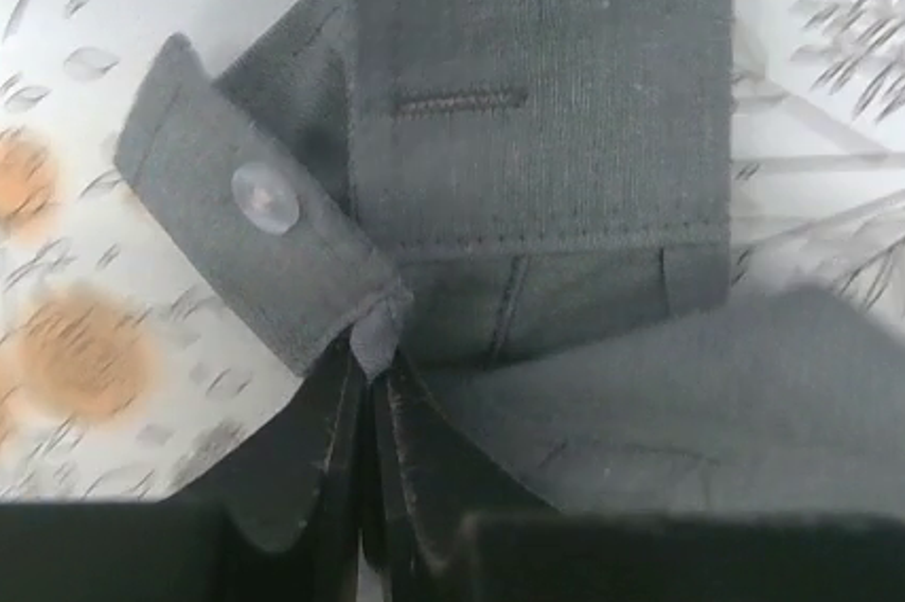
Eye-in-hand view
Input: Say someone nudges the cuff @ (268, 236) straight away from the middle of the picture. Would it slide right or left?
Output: left
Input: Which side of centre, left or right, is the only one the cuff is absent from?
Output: right
